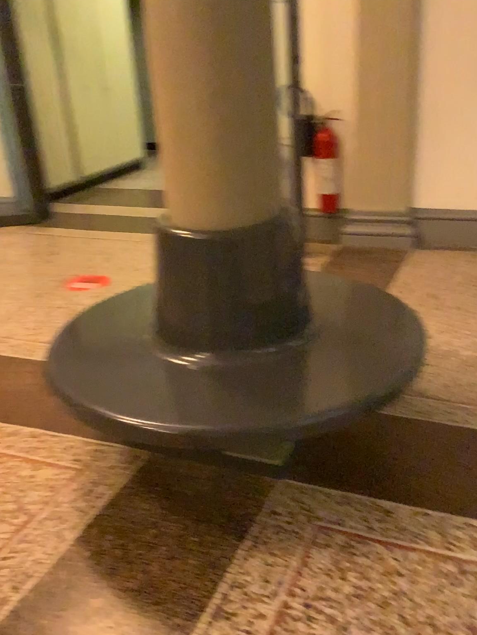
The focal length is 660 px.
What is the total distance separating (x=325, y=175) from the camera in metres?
4.47

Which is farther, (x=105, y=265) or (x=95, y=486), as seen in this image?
(x=105, y=265)

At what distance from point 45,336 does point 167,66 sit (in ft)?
6.55

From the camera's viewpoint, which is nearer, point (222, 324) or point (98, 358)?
point (222, 324)

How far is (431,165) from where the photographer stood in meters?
4.44

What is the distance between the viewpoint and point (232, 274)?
209 centimetres

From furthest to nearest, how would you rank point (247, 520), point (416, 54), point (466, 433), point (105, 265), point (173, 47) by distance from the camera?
point (105, 265), point (416, 54), point (466, 433), point (247, 520), point (173, 47)

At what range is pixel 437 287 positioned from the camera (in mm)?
3894

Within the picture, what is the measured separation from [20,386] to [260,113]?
5.96 ft

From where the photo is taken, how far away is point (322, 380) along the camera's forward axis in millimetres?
2037

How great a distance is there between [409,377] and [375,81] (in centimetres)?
292

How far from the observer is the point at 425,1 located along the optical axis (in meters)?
4.09

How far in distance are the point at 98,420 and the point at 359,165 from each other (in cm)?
324

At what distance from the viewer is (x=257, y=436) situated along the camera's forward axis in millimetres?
1828

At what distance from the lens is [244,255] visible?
81.5 inches

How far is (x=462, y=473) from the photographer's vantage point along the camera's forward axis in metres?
2.26

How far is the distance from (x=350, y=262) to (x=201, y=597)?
2938 mm

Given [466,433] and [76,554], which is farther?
[466,433]

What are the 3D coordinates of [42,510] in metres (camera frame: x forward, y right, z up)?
(2.22, -0.66, -0.66)

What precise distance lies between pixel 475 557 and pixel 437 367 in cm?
117

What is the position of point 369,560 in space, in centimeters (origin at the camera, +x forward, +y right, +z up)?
(192, 38, -71)

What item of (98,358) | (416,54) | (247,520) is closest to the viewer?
(247,520)

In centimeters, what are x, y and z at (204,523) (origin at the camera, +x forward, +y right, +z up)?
(212, -11, -67)
